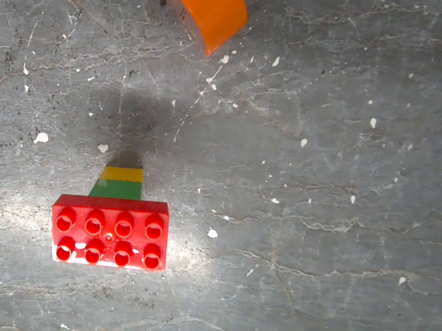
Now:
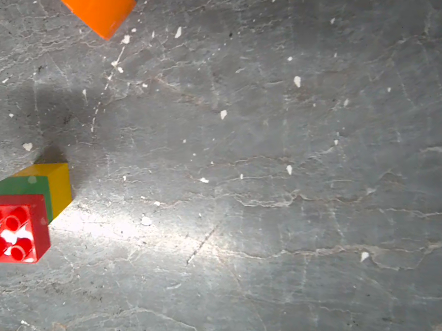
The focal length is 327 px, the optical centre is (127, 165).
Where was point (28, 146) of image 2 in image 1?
[103, 148]
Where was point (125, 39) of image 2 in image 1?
[224, 58]
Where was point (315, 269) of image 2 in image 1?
[359, 289]
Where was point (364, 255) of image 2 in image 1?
[402, 280]
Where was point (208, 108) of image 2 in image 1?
[291, 135]
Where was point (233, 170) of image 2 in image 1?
[303, 194]
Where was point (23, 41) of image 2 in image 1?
[118, 43]
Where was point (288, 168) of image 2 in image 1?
[352, 198]
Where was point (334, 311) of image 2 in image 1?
[368, 327]
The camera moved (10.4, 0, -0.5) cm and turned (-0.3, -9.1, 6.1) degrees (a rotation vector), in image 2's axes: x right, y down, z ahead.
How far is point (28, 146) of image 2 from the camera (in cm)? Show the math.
Match in image 1: (103, 148)
Lens distortion: small
Corrected for the turn = (103, 148) rotated by (0.3, 9.1, -6.1) degrees = (153, 146)
Disparity in x = 153 - 28 = 125 px
Pixels from centre = 153 - 127 = 26 px
Depth = (focal length · move right - pixels from centre · move ahead) / disparity = (327 · 10.4 - 26 · (-0.5)) / 125 = (3400.8 - (-13)) / 125 = 3413.8 / 125 = 27.3 cm
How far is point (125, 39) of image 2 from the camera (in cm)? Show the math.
Match in image 1: (224, 58)
Lens distortion: small, but non-square pixels can throw off triangulation
Depth ≈ 23.6 cm
